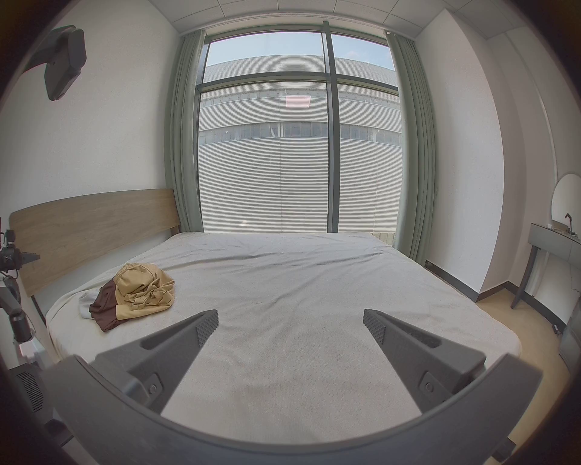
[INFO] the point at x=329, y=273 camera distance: 29.1 inches
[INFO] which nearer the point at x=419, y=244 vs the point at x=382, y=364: the point at x=382, y=364
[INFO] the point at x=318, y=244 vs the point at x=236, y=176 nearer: the point at x=318, y=244
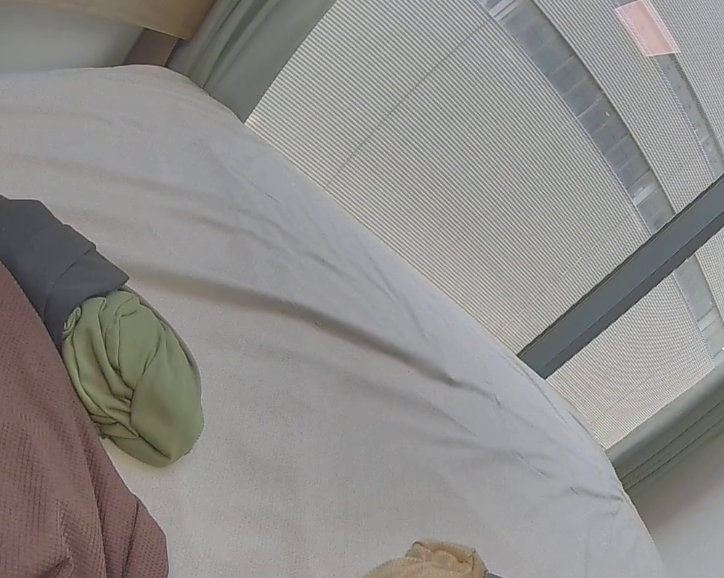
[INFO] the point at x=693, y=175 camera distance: 44.4 inches
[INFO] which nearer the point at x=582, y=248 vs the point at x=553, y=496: the point at x=553, y=496
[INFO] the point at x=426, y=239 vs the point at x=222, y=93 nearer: the point at x=222, y=93
